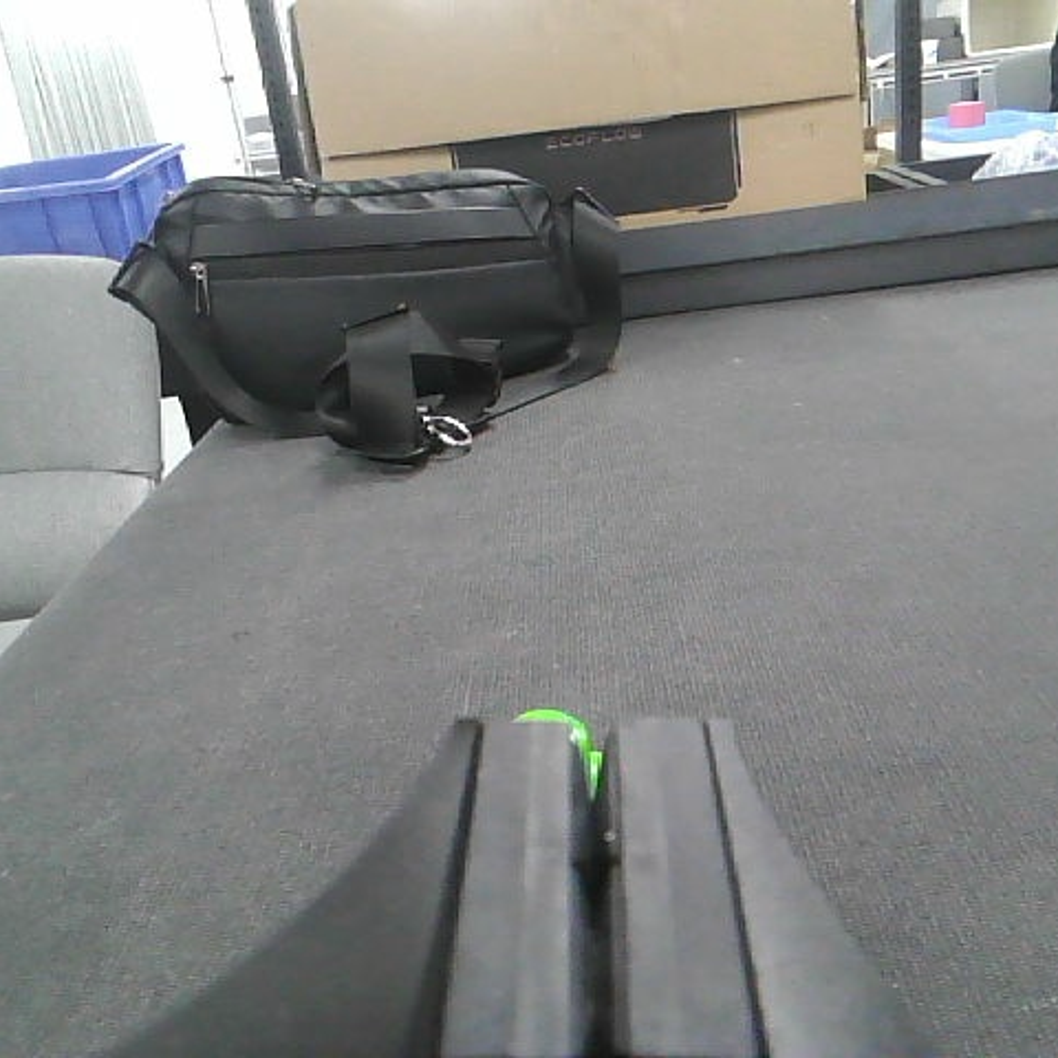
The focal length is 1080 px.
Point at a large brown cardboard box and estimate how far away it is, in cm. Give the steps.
Pixel: (677, 109)
Edge pixels: (311, 113), (860, 113)
Size in the image = 860 − 311 = 549 px
Physical size ≈ 45.0 cm
Distance = focal length × physical size ÷ size in the image = 1080 × 45.0 ÷ 549 = 88.5 cm
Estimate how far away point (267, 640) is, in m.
0.477
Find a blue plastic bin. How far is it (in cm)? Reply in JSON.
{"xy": [91, 203], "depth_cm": 139.5}
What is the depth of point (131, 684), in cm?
45.9
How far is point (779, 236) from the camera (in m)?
0.896
